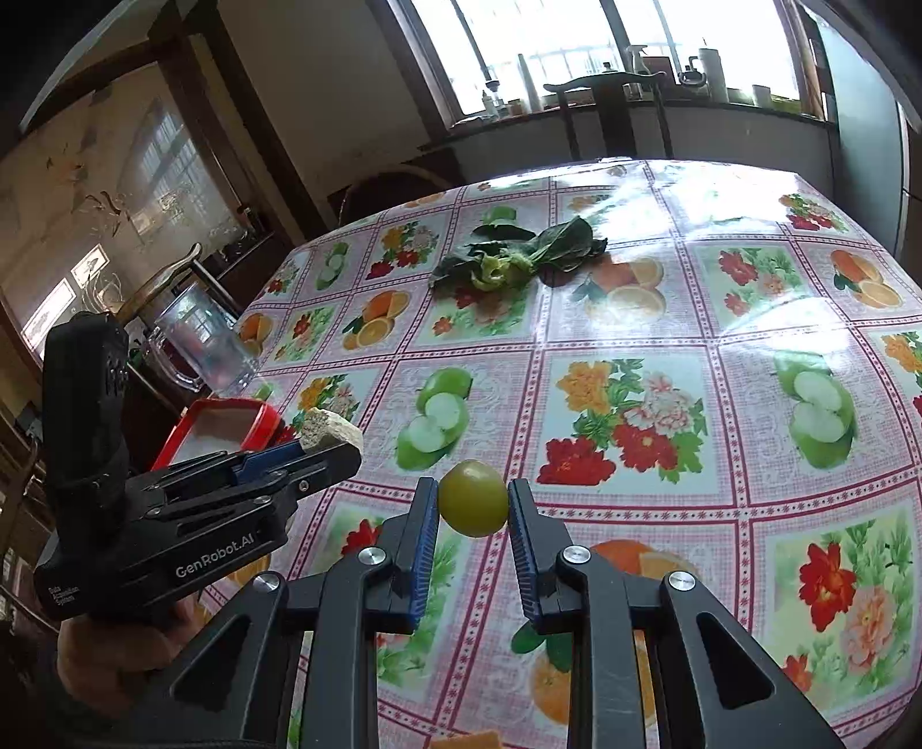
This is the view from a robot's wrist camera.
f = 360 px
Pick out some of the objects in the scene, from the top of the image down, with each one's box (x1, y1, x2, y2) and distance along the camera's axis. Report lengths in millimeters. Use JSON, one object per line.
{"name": "dark wooden chair", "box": [338, 164, 452, 226], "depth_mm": 1500}
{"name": "green leafy vegetable", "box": [429, 206, 607, 292], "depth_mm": 299}
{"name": "clear glass mug", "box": [149, 285, 256, 398], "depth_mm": 335}

